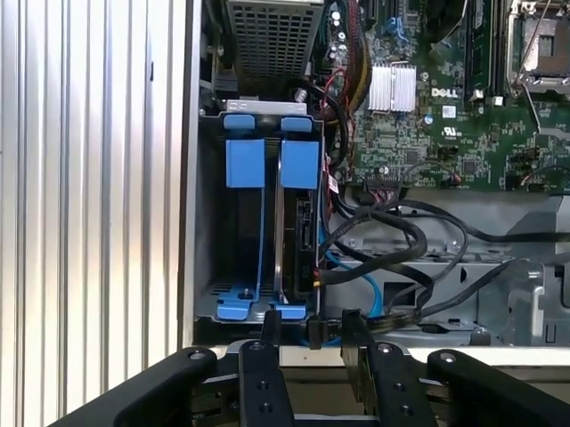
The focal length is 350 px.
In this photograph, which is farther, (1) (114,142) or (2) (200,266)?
(1) (114,142)

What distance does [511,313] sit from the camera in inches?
8.76

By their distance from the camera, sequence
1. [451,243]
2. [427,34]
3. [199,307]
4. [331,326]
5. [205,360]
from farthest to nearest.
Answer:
[451,243] → [427,34] → [199,307] → [331,326] → [205,360]

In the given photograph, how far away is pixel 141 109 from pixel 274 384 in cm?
32.4

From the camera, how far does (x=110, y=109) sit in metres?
0.34

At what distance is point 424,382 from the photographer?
0.328 ft

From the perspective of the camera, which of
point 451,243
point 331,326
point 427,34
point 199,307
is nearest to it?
point 331,326

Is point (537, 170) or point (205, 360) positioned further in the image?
point (537, 170)

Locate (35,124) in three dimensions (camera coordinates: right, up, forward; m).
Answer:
(-0.238, 0.090, 0.333)

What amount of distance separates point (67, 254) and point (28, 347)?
0.310 ft

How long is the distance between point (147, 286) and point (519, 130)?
39.5 centimetres

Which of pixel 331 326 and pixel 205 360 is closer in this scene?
pixel 205 360

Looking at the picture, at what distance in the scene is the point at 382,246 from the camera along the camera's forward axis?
0.35m

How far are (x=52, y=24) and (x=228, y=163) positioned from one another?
284 millimetres

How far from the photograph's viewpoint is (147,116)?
0.34 m

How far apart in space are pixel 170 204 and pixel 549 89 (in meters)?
0.38

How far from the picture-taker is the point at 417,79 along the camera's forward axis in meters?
0.34

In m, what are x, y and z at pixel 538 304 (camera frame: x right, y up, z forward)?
(0.145, -0.050, 0.199)

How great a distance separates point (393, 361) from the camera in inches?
4.00

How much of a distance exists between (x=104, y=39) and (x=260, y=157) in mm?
257

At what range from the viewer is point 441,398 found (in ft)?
0.33

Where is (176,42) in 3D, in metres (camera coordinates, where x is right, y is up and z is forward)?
(-0.106, 0.174, 0.346)

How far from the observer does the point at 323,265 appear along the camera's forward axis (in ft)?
0.84
